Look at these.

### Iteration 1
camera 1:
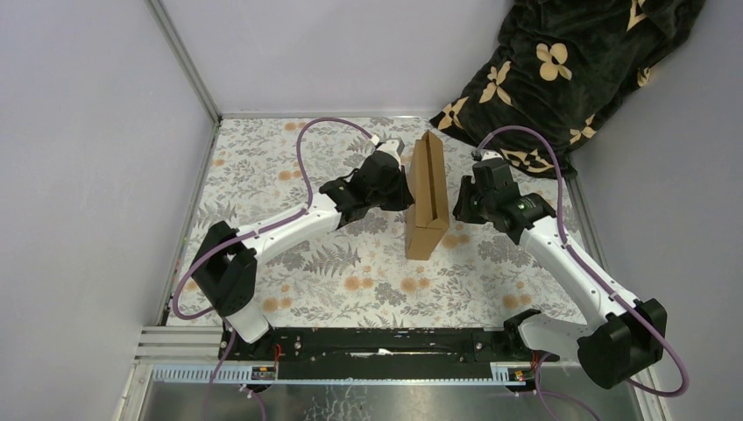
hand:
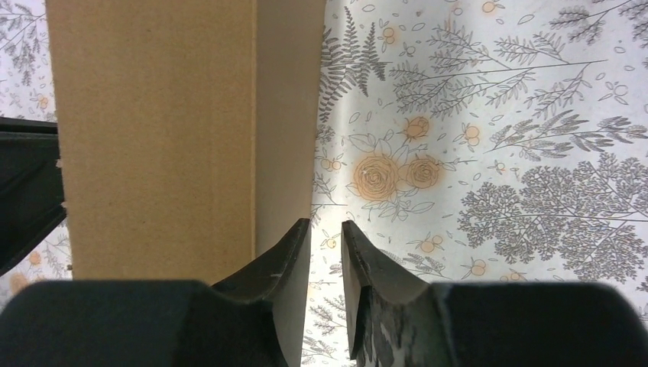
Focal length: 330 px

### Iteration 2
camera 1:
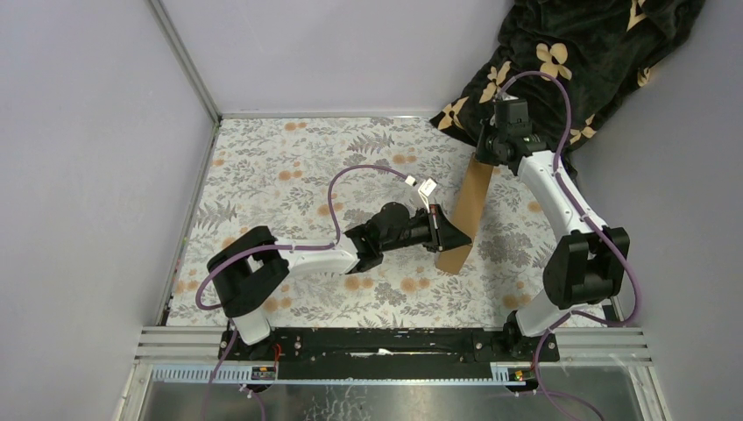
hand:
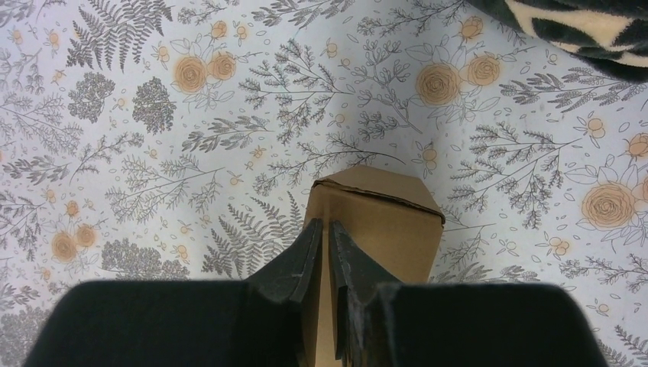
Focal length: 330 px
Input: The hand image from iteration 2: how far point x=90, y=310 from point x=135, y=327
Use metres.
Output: ~0.005 metres
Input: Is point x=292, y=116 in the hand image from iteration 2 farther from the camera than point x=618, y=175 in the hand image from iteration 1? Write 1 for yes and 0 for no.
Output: 1
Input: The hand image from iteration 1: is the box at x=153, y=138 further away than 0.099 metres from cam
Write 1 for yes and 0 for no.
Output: 1
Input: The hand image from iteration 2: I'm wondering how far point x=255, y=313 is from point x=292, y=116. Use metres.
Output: ~0.311 metres
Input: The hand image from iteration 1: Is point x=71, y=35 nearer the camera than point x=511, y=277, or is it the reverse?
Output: point x=71, y=35
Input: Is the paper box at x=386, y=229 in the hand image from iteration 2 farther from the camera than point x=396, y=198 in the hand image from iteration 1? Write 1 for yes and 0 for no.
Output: 0
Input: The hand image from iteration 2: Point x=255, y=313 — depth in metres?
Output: ~0.044 metres
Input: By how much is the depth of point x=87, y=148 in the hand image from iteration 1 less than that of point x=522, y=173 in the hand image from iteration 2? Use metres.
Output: 0.164 metres
